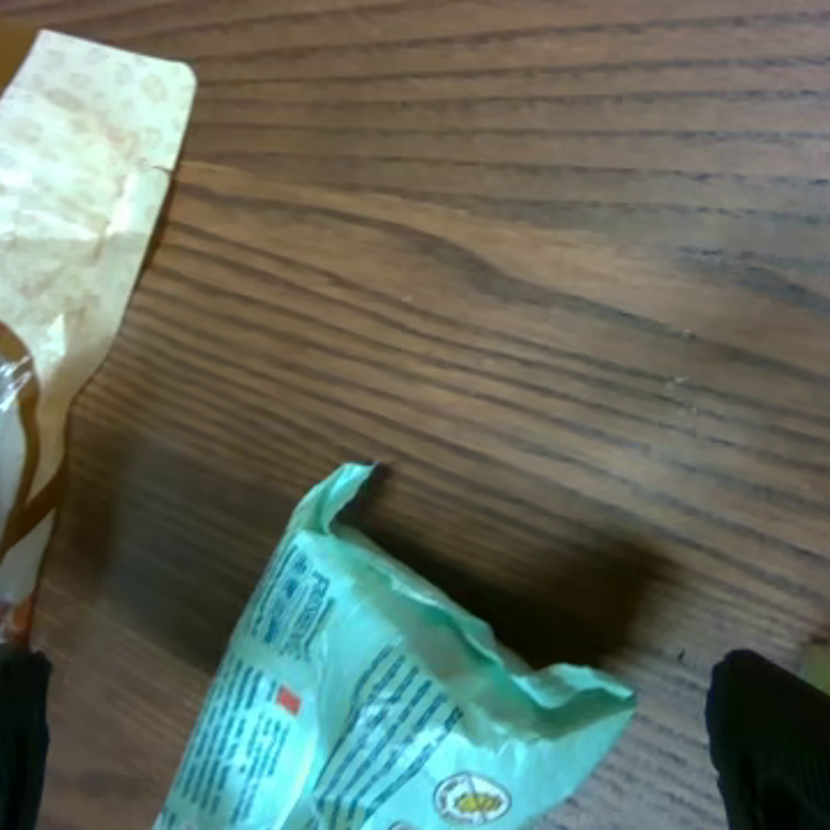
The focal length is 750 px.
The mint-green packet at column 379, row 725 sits 36 mm from the gripper's fingertips.
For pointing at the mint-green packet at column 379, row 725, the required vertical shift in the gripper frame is down.
